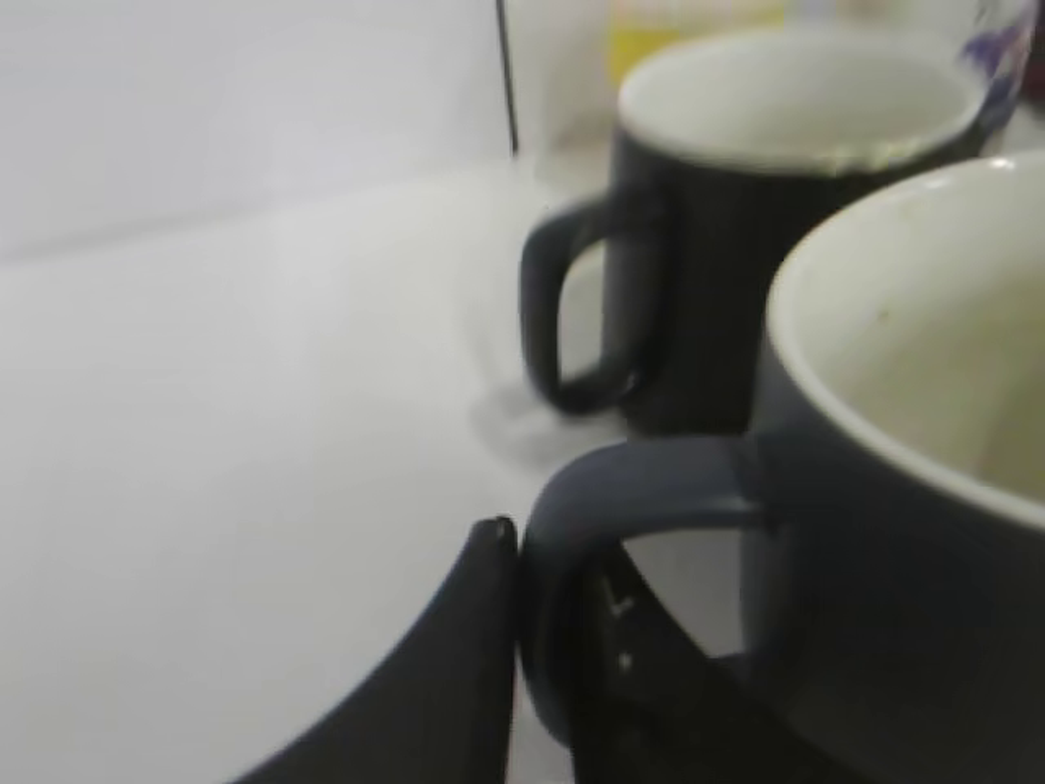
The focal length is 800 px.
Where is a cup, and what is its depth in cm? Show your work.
Pixel: (756, 131)
Edge pixels: (555, 405), (874, 31)
Apparent size = √((874 - 555)² + (405 - 31)²) = 492 px
Real size ≈ 12.3 cm
Distance from the camera = focal length · real size / apparent size = 800 · 12.3 / 492 = 20.0 cm
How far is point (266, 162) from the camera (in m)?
0.351
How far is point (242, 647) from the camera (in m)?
0.179
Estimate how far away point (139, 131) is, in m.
0.328
